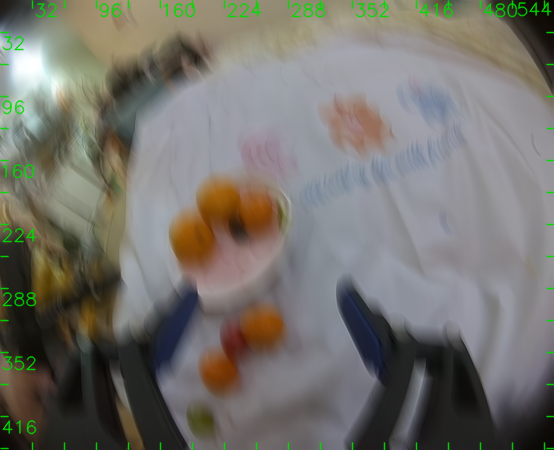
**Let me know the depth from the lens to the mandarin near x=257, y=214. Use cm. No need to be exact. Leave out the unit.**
26

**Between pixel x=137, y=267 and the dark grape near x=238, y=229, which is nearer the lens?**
dark grape near x=238, y=229

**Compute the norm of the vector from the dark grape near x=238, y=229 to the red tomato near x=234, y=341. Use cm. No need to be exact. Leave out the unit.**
14

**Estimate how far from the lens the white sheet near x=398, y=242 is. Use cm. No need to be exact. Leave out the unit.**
19

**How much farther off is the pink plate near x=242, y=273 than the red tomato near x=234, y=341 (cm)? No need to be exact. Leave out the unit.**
6

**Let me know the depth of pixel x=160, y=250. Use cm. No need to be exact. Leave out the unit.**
33

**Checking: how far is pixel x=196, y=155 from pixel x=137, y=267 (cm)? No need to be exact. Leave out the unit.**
26

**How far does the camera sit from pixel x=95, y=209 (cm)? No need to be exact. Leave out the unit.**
194

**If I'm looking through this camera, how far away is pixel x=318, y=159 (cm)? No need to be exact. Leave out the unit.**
29

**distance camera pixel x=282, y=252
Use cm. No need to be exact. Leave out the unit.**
23

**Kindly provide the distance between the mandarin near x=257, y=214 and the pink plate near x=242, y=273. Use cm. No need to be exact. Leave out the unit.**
8

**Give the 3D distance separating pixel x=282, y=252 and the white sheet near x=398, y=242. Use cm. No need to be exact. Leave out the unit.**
13

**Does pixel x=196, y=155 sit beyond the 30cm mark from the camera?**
Yes

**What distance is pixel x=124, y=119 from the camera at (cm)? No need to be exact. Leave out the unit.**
43

